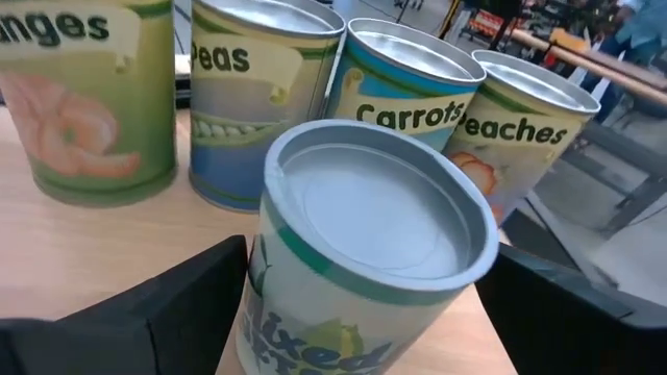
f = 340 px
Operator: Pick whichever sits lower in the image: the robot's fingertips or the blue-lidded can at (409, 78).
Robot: The robot's fingertips.
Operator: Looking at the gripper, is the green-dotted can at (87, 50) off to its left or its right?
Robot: Left.
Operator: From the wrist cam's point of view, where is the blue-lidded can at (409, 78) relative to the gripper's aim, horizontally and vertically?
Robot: 0.020 m right, then 0.050 m up.
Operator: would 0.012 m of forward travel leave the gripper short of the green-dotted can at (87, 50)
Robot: Yes.
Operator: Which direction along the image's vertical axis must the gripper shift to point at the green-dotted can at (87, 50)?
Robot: Up.
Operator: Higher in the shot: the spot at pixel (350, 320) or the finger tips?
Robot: The finger tips.
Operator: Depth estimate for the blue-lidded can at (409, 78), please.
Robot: 0.133 m.
